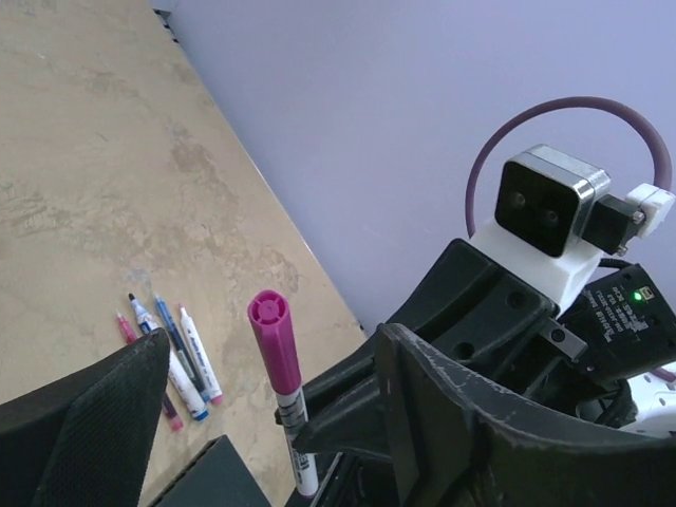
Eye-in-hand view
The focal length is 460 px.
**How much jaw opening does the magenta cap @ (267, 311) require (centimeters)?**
1.1cm

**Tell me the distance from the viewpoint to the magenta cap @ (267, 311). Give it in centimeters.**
13.5cm

